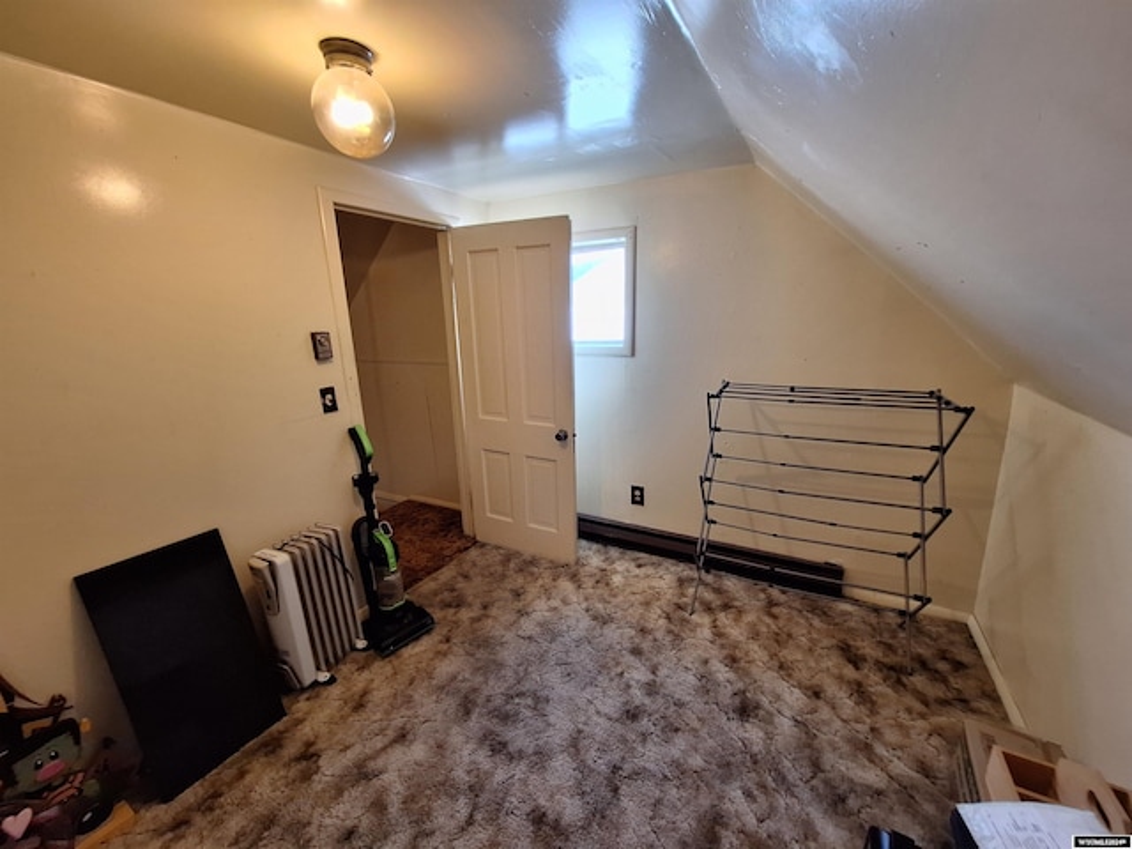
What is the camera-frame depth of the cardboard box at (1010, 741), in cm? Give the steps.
Edges: (957, 755), (1064, 755)
True size across the view ≈ 31.9 cm
Size in the image = 1064 - 957 = 107 px
Focal length ≈ 440 px
Distance = focal length · true size / size in the image = 440 · 31.9 / 107 = 131.2 cm
